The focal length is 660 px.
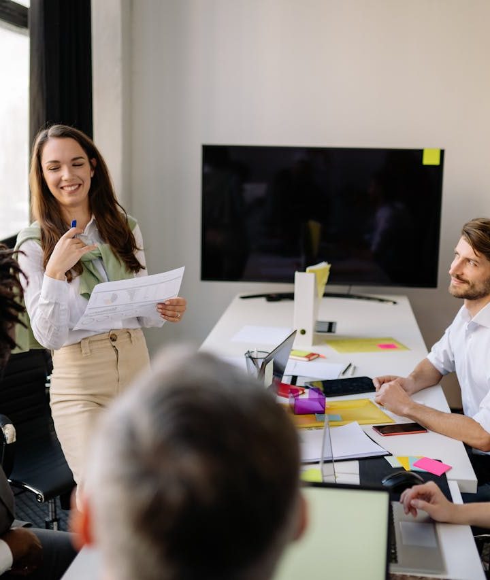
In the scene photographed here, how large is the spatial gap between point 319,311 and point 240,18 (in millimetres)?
1785

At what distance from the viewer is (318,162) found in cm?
363

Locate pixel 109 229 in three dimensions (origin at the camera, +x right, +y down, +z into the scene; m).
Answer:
(-0.47, -0.21, 2.33)

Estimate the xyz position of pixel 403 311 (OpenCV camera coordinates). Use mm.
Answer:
(825, 113, 3451)

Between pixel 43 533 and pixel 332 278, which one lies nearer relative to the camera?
pixel 43 533

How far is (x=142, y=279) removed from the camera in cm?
206

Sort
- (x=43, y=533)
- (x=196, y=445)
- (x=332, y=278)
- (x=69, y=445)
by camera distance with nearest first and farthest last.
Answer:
(x=196, y=445), (x=43, y=533), (x=69, y=445), (x=332, y=278)

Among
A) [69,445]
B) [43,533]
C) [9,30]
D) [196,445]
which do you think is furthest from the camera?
[9,30]

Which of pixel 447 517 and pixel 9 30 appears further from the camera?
pixel 9 30

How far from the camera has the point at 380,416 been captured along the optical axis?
1974 millimetres

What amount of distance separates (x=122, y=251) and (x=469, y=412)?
1343 millimetres

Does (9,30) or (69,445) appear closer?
(69,445)

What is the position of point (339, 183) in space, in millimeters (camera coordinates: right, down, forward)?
(517, -583, 3648)

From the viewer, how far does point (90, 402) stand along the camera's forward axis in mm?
2164

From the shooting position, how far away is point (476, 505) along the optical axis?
137 cm

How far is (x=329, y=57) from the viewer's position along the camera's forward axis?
12.6 ft

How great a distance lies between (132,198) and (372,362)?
2.14 m

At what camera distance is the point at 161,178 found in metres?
4.07

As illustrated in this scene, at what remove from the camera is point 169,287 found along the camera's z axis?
2.18 meters

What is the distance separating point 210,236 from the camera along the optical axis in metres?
3.74

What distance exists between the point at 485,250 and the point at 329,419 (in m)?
0.86

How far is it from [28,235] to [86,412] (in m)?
0.60

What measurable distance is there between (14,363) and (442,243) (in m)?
2.53
